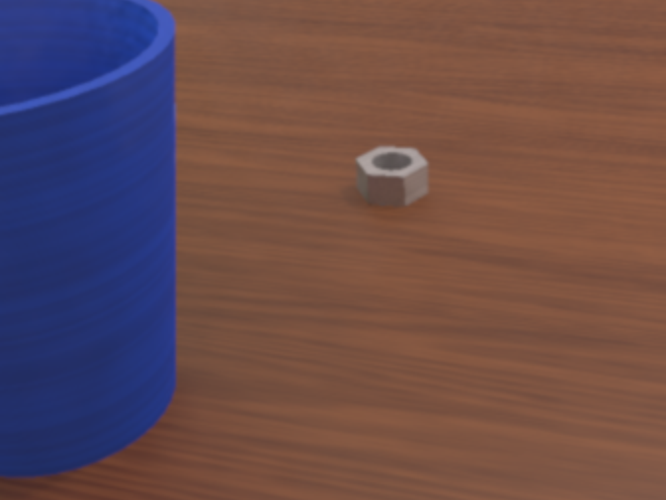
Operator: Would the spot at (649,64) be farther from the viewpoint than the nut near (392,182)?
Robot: yes
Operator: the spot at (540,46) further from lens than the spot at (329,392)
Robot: yes
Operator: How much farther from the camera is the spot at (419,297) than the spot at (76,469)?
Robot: approximately 4.7 cm
